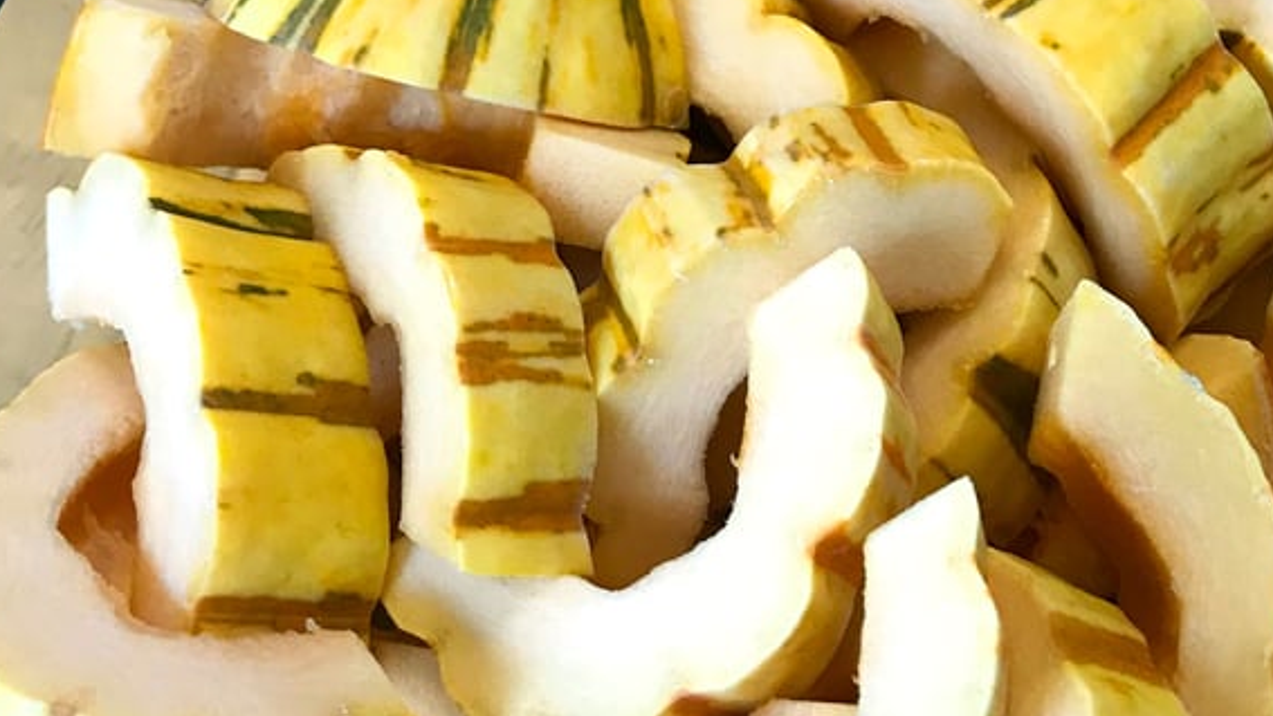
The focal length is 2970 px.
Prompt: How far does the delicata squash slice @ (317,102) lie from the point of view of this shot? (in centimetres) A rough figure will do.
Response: 43

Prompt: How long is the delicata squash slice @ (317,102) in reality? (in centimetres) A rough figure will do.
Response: 9

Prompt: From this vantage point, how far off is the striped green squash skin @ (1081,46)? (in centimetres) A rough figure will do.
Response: 40

